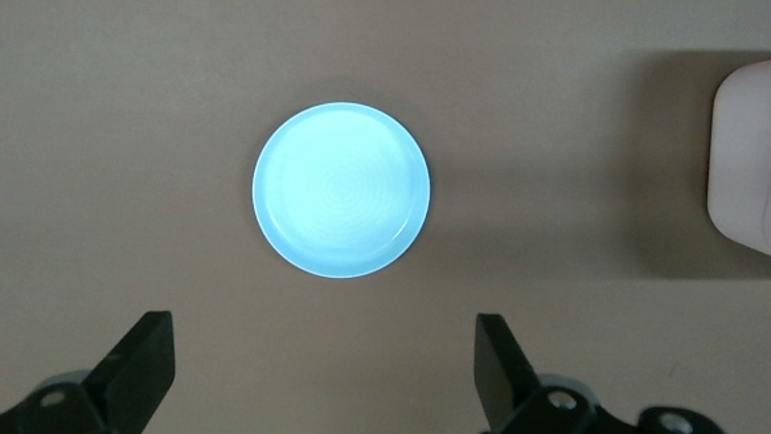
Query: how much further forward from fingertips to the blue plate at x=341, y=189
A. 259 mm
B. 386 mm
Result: B. 386 mm
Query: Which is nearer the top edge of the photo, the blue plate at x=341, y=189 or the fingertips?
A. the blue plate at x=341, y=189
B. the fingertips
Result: A. the blue plate at x=341, y=189
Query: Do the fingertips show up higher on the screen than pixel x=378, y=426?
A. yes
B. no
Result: A. yes
